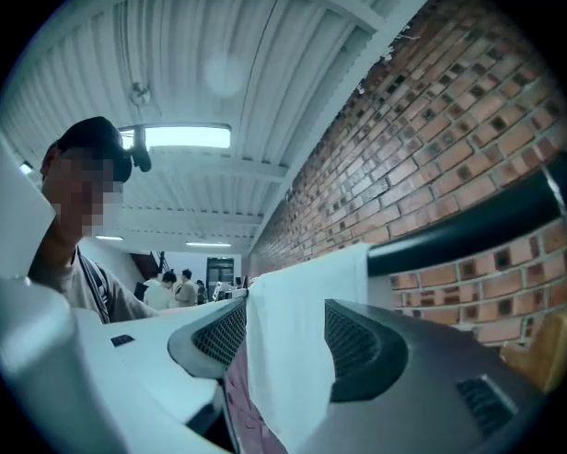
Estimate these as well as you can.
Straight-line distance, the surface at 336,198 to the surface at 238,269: 517 centimeters.
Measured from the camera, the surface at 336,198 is 74 centimeters away.
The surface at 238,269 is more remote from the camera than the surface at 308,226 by 413 centimeters.
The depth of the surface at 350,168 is 64 centimeters.
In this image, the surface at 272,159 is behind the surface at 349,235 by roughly 99 centimeters.
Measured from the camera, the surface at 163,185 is 172 centimeters away.
